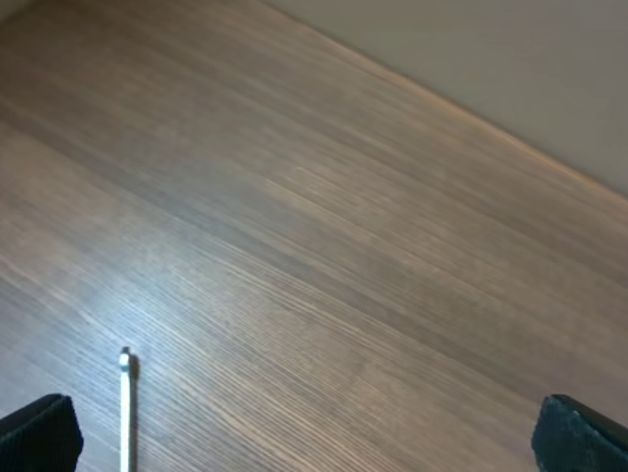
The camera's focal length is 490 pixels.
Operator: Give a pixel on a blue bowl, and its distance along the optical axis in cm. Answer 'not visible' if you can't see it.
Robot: not visible
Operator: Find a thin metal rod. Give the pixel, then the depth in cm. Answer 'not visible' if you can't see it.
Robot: column 127, row 426, 33.1 centimetres
